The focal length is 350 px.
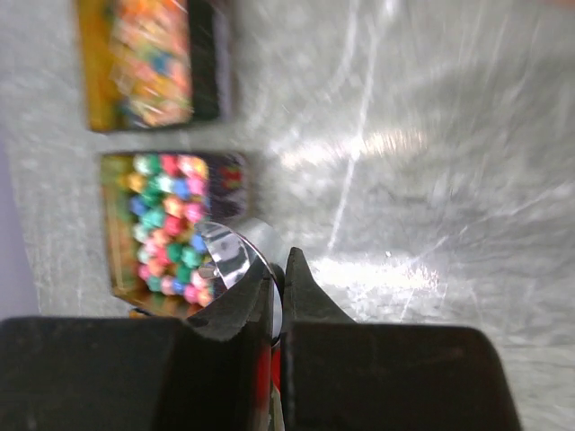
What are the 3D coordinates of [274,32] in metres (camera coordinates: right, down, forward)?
(-0.017, -0.154, 0.299)

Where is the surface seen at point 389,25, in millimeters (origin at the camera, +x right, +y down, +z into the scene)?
(67, -133, 247)

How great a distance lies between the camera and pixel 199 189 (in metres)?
0.353

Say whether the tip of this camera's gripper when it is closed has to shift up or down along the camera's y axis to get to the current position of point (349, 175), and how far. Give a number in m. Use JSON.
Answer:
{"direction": "up", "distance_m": 0.049}

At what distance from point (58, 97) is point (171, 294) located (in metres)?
0.347

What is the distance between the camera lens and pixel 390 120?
10.16 inches

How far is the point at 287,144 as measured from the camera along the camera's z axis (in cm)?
30.9

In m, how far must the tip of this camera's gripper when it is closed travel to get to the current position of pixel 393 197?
0.145

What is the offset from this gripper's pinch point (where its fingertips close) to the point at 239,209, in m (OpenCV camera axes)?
(-0.046, -0.022, 0.183)

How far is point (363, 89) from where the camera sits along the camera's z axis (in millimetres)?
265

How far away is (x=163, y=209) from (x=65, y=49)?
11.47 inches

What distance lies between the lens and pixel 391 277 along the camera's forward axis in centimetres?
27.7

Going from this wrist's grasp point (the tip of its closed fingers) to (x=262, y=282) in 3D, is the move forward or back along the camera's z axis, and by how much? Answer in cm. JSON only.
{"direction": "back", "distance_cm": 4.5}

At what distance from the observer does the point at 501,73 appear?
216 mm

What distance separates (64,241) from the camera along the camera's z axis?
0.580 meters

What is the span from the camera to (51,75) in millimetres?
514

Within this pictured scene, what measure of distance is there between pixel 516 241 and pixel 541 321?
0.054 metres

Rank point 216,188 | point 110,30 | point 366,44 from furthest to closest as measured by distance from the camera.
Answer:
1. point 110,30
2. point 216,188
3. point 366,44

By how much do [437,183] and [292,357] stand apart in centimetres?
24.0

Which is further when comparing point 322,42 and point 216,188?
point 216,188

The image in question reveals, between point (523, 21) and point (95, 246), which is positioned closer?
point (523, 21)

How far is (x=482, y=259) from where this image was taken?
0.239 m

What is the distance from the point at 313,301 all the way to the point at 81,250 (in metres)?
0.574

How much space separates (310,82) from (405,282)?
0.177 metres

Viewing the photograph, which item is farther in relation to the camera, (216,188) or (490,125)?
(216,188)

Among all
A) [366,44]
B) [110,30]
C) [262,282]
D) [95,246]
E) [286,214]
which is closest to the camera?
[262,282]

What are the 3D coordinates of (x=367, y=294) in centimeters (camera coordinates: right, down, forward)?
(6.0, 6.7, 29.1)
